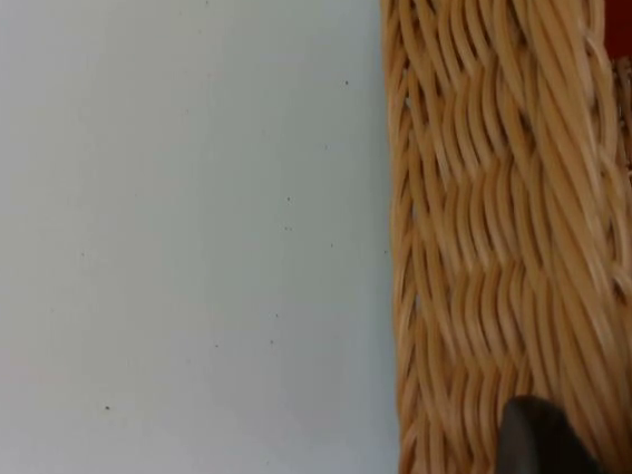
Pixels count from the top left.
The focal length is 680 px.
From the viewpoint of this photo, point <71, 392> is 207 mm away.
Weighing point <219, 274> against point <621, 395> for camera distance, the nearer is point <621, 395>.
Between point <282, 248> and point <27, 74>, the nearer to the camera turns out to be point <27, 74>.
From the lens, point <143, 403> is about 218 mm away.
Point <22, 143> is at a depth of 212 mm.
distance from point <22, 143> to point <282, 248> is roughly 92 mm
